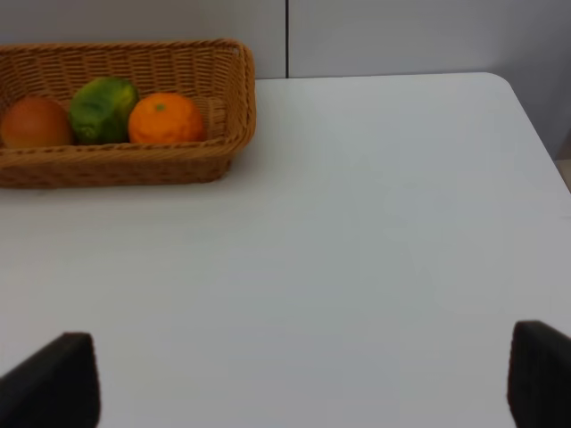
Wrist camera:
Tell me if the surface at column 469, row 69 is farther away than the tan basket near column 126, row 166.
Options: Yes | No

Yes

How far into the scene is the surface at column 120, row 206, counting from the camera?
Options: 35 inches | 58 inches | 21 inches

21 inches

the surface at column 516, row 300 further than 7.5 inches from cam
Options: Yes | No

Yes

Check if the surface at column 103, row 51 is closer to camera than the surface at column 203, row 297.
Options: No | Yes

No

